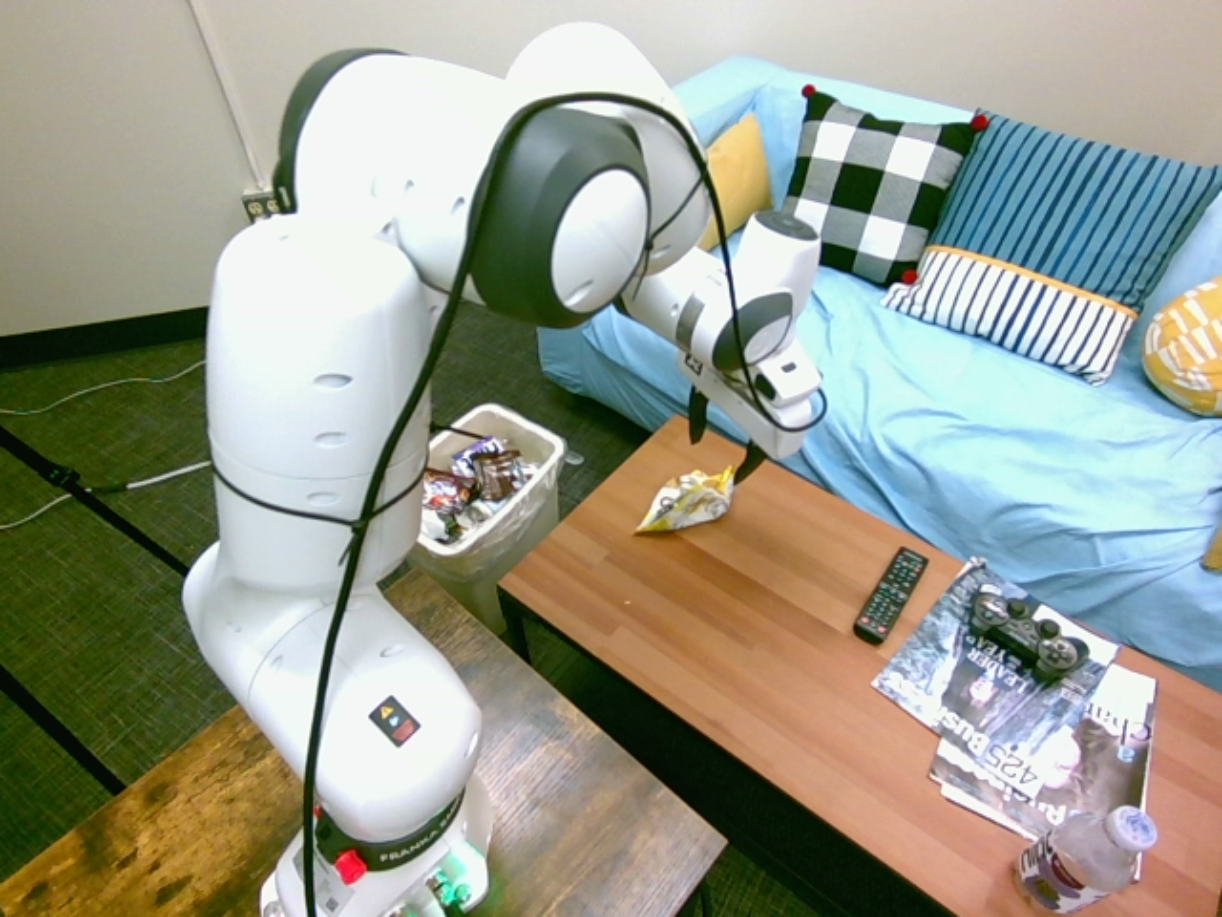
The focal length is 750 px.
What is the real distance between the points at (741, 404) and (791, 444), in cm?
7.7
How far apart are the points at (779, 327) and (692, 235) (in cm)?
24.0
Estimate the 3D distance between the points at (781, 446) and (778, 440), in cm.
0.8
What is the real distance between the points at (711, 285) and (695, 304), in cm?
2.3
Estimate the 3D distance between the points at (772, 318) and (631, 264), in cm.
23.1
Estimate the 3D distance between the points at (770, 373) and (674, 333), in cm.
13.3
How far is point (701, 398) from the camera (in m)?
0.958
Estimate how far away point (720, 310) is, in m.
0.703
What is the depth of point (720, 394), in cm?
91.0
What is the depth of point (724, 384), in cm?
89.7
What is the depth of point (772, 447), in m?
0.864
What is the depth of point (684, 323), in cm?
72.5
